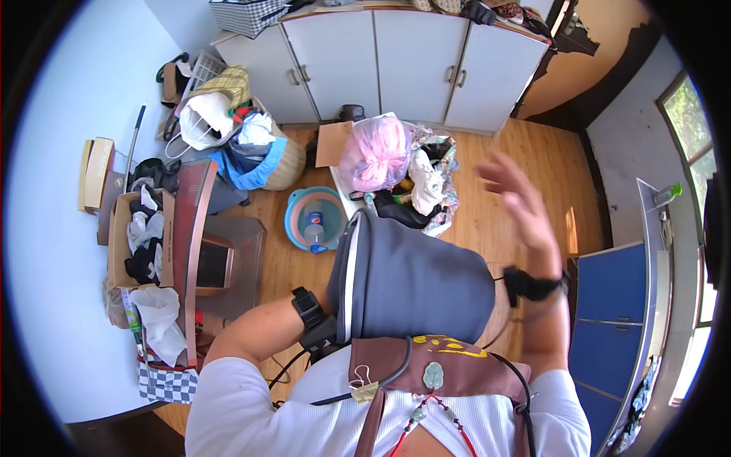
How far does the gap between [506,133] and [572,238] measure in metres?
0.86

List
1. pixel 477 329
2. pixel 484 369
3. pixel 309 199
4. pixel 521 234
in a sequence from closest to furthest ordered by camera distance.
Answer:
pixel 484 369
pixel 521 234
pixel 477 329
pixel 309 199

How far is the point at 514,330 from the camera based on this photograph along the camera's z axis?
1.031 ft

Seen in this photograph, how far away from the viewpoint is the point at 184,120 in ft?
2.26

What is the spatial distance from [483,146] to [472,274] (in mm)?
1309

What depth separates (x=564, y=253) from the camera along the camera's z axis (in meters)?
1.10

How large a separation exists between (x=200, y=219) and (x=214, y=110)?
1.673ft

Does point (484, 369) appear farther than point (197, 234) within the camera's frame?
No

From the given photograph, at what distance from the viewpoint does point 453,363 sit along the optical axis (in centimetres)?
21.9

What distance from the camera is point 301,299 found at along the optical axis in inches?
13.05

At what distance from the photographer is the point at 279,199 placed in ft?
4.57

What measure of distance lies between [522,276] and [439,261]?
0.14m

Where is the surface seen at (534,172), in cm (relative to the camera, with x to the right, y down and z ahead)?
(115.0, -40.0, 125.8)

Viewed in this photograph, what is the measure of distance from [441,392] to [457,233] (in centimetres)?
115.1

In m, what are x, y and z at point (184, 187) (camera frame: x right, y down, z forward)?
(-0.724, -0.172, 0.713)

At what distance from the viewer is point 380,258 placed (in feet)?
1.03

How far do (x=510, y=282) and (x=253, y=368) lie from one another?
393 mm

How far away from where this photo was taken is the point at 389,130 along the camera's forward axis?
0.81 m

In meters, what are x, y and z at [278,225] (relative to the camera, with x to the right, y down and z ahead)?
(-0.529, -0.028, 1.332)

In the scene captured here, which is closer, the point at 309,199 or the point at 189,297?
the point at 189,297

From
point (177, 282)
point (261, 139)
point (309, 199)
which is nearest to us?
point (177, 282)

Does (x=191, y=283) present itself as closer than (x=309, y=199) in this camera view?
Yes

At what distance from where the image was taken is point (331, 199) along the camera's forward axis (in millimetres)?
1362
